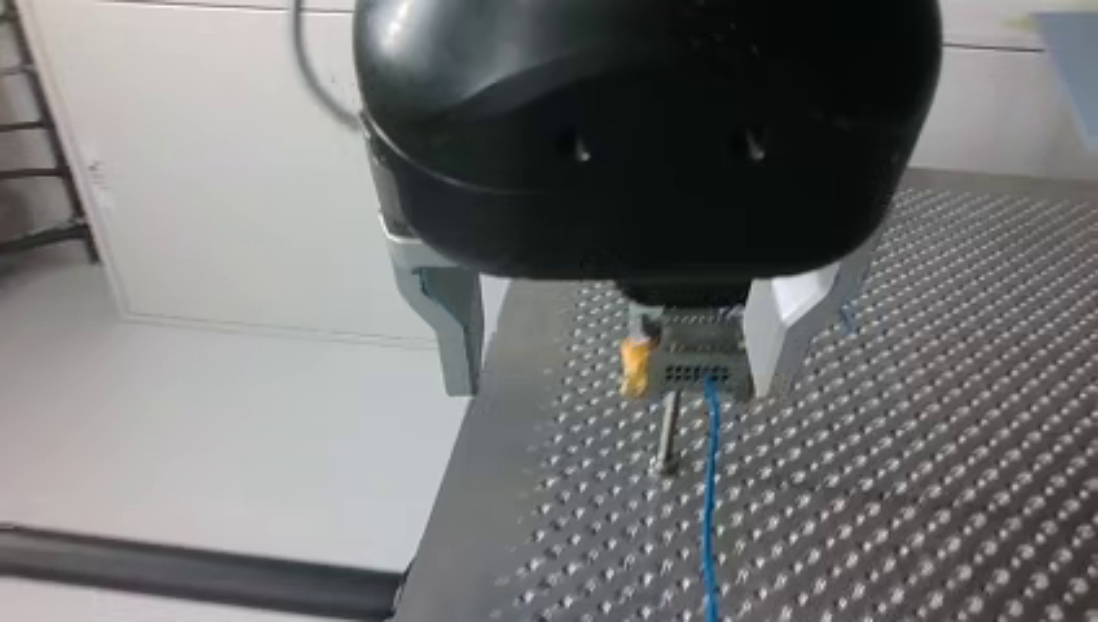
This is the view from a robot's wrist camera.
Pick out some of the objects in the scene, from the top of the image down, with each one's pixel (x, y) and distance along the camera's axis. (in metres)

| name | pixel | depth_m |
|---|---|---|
| orange plastic part | [635, 353] | 0.362 |
| silver metal rod | [664, 462] | 0.483 |

